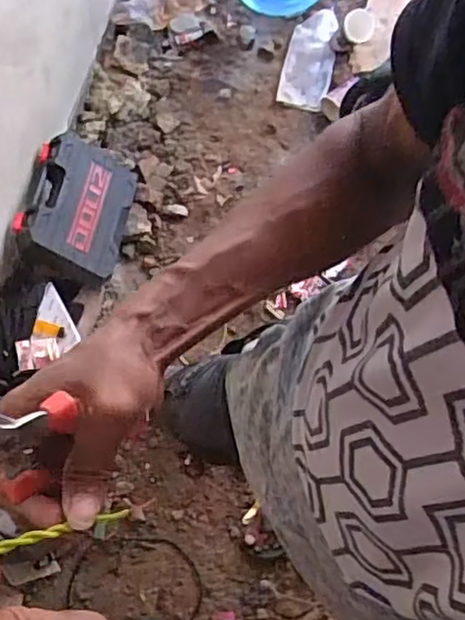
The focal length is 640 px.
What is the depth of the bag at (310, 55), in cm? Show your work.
Endpoints: (323, 8), (301, 111)
Real size ~ 25.8 cm
Size in the image = sqrt((323 - 301)**2 + (111 - 8)**2) = 105 px
Distance from the camera = focal length * real size / size in the image = 640 * 25.8 / 105 = 157.3 cm
